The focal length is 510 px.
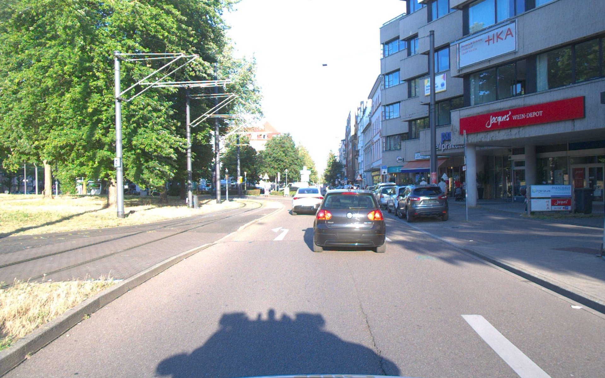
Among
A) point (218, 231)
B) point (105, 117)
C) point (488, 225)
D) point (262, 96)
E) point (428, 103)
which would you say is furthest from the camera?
point (262, 96)

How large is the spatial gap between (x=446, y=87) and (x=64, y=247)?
31.1 metres

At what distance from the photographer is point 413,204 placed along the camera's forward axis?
22146 millimetres

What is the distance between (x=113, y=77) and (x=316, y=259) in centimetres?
1717

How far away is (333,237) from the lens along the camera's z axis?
441 inches

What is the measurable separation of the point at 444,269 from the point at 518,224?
10.6m

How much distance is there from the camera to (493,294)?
737cm

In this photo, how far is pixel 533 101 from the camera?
25061mm

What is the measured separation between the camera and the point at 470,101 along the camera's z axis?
2997 centimetres

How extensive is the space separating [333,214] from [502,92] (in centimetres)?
2364

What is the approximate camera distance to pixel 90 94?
25090mm

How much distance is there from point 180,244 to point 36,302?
7109 millimetres

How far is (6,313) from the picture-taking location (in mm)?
5713

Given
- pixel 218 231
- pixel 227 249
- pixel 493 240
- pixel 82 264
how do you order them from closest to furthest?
pixel 82 264, pixel 227 249, pixel 493 240, pixel 218 231

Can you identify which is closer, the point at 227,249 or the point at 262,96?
the point at 227,249

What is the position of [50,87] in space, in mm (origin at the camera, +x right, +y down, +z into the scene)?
(-12881, -4699, 25502)

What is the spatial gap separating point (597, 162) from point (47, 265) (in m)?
28.4

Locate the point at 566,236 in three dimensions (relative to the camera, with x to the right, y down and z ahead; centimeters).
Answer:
(742, 137, 1458)

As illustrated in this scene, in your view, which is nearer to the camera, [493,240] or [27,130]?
[493,240]

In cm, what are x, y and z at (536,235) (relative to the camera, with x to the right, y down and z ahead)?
(687, 141, 1525)

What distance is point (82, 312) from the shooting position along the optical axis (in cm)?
595

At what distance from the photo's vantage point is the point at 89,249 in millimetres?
12969

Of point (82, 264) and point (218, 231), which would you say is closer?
point (82, 264)
